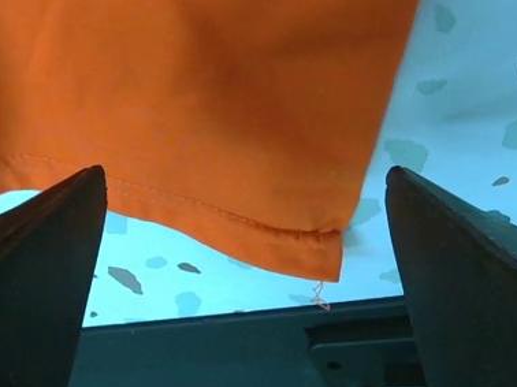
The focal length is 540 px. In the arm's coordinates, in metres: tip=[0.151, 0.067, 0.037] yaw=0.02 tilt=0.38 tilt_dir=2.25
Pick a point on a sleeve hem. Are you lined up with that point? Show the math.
Sleeve hem: at (214, 211)
Going straight down, the gripper lands at: (267, 124)
Error right in the image ≈ -0.019 m
Error up in the image ≈ -0.042 m
Image right, in the arm's axes = (cos(yaw), sin(yaw)) = (cos(0.02), sin(0.02)) = (1.000, 0.020)
Image up, in the arm's axes = (-sin(yaw), cos(yaw)) = (-0.020, 1.000)
Move = error right × image right + error up × image up = -0.019 × (1.000, 0.020) + (-0.042) × (-0.020, 1.000) = (-0.018, -0.042) m
Goal = tip + move = (0.151, 0.067) + (-0.018, -0.042) = (0.133, 0.025) m
Distance to move = √((-0.018)² + (-0.042)²) = 0.046 m
Lined up (within 0.02 m)? 0.046 ≥ 0.02, so no
